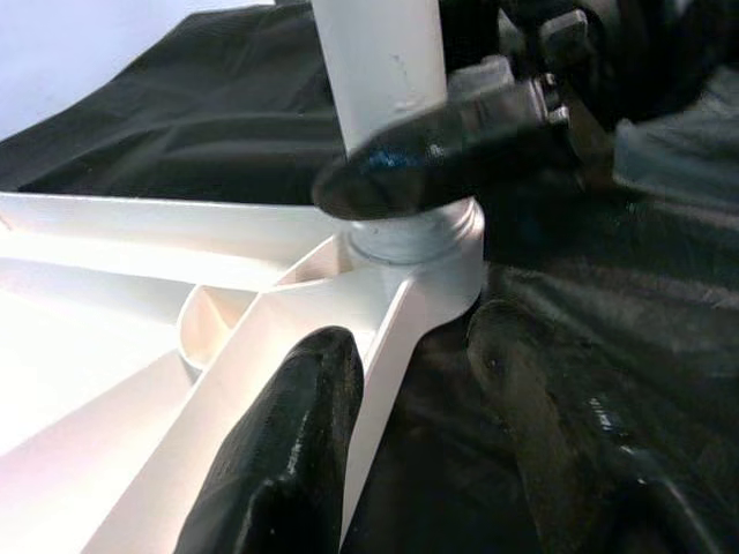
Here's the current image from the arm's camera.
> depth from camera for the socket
16.4 centimeters
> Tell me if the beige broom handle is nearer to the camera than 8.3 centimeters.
beige broom handle not visible
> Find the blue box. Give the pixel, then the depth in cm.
not in view
